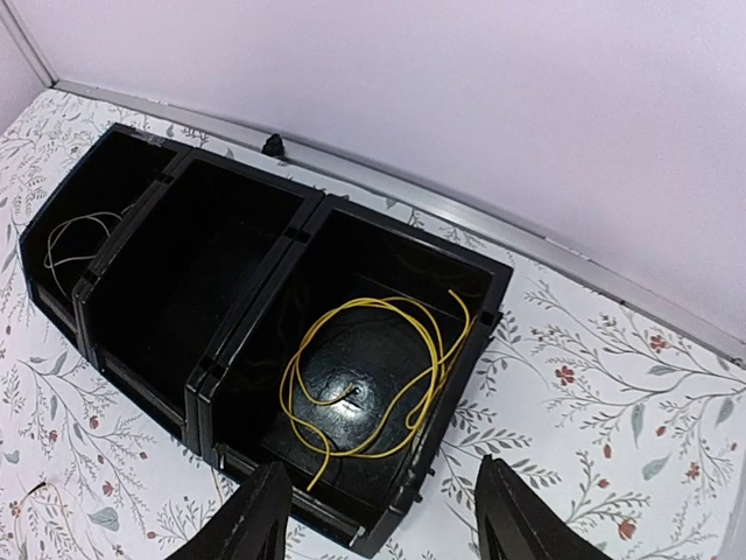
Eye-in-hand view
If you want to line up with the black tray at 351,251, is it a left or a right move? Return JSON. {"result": "left"}
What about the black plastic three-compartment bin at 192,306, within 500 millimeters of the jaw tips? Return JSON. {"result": true}
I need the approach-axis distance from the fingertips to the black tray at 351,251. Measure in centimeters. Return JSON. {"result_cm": 18.6}
